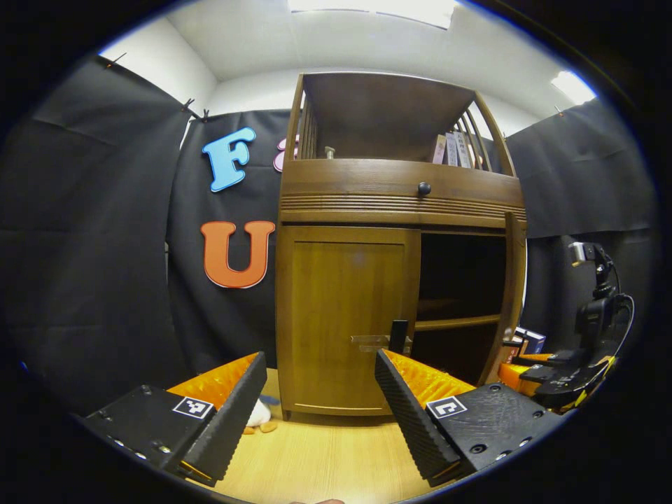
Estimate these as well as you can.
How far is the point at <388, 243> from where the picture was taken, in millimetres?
397 mm.
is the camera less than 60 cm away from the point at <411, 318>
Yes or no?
Yes.
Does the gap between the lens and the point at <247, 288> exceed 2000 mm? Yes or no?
No.
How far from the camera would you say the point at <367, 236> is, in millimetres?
396 mm.
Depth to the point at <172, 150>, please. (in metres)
0.629 m.
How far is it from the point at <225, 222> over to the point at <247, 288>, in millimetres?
302 mm.
